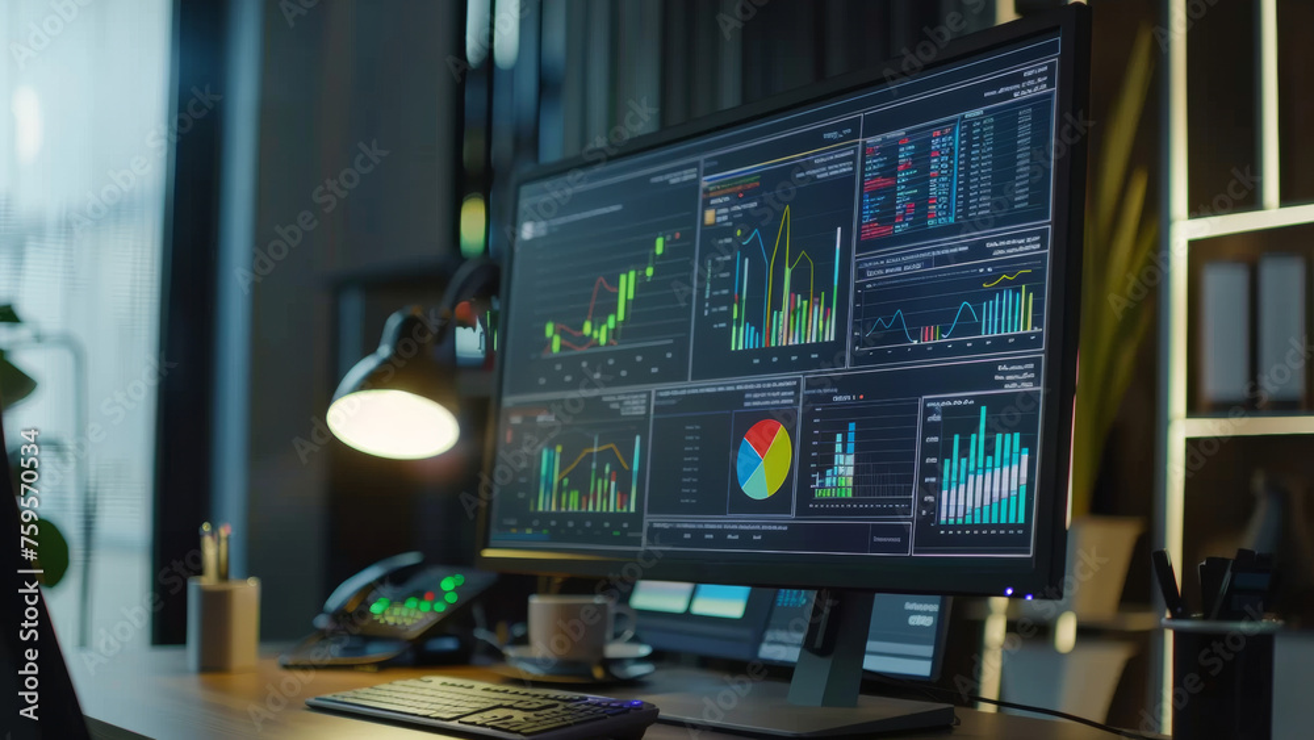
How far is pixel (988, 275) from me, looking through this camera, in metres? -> 1.400
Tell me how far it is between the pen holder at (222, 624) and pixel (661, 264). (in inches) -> 25.0
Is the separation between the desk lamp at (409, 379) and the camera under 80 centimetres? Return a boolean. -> False
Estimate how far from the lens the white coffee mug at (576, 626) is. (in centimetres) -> 168.1
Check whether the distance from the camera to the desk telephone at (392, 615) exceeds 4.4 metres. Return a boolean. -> False
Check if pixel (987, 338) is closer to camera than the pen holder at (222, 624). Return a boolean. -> True
